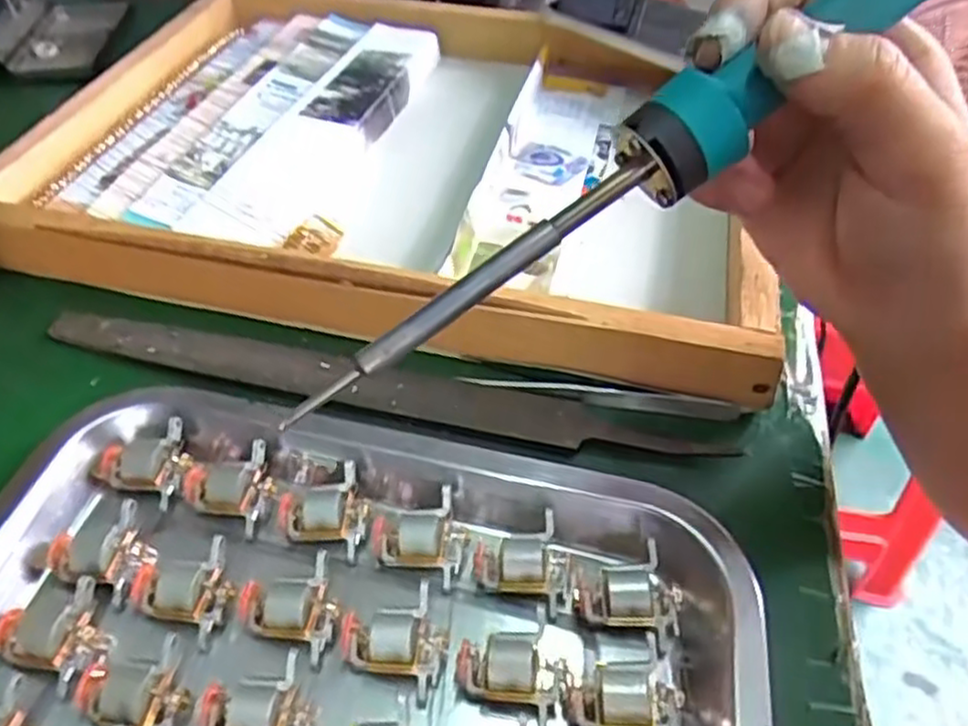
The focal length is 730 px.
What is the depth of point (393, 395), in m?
0.31
